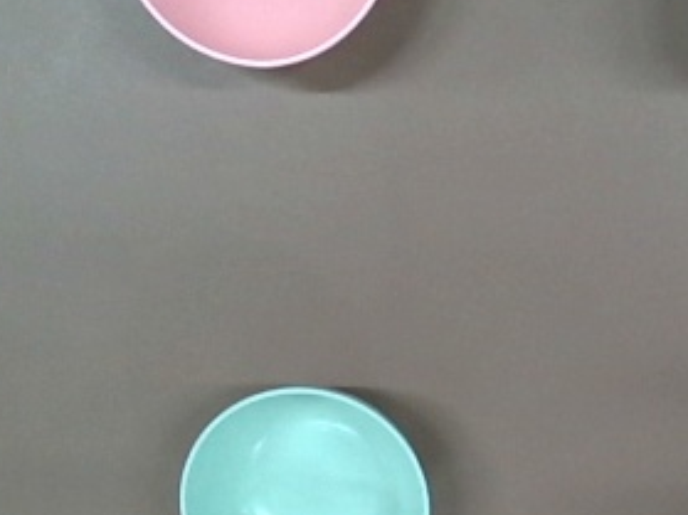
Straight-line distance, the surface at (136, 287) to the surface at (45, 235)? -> 58mm
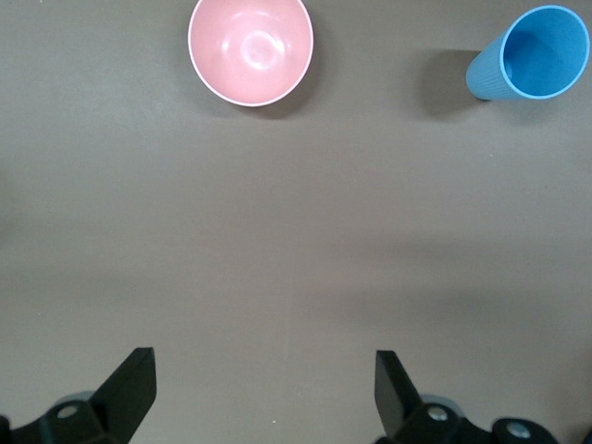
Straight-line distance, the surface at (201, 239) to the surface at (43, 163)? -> 228mm
